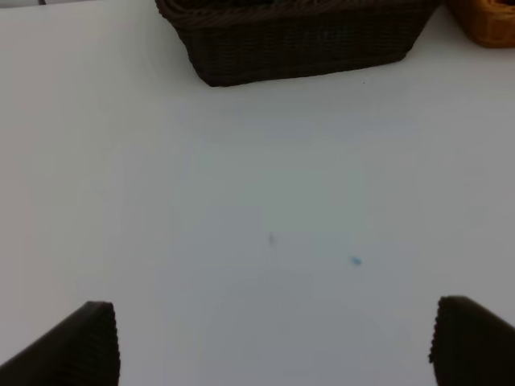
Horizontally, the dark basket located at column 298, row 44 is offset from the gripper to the right.
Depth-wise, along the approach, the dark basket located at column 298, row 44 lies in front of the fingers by 43.0 cm.
